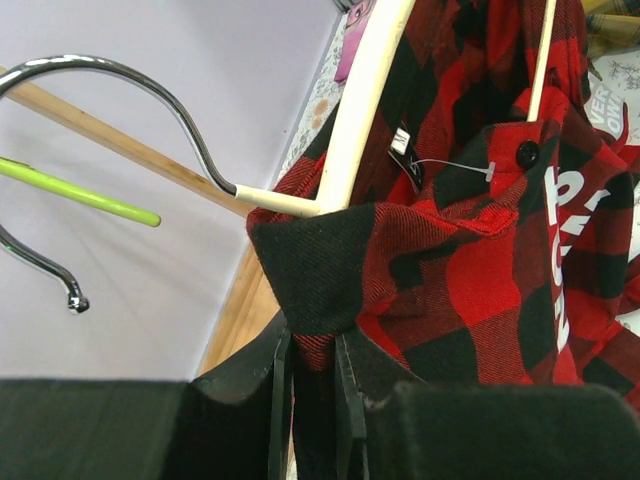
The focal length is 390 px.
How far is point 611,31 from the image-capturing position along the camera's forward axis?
0.449 meters

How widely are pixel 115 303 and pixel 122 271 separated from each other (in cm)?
5.9

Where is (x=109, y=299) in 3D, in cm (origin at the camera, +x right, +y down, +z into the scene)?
(-38.0, 9.5, 68.7)

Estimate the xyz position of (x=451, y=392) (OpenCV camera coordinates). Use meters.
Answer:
(0.012, 0.013, 0.035)

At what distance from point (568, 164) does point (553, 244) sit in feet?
0.204

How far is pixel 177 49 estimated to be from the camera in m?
0.705

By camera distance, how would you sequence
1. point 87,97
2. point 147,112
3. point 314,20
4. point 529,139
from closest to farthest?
point 529,139
point 87,97
point 147,112
point 314,20

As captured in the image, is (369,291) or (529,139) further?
(529,139)

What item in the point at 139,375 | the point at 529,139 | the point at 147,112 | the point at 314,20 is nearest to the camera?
the point at 529,139

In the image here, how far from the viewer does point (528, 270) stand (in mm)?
179

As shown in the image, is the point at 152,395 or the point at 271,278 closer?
the point at 152,395

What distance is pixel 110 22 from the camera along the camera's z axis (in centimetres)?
62.5

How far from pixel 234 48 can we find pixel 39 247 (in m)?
0.514

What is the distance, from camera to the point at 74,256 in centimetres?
64.0

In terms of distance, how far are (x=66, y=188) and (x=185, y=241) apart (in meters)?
0.496

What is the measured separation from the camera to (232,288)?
0.738 m

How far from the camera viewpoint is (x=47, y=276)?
2.025ft

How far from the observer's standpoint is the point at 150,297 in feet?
2.421

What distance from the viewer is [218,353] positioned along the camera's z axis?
2.409ft

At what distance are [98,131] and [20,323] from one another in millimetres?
381

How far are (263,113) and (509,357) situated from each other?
788 mm

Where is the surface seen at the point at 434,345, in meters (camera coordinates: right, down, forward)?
(0.044, 0.039, 0.153)

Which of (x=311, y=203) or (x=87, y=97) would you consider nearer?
(x=311, y=203)
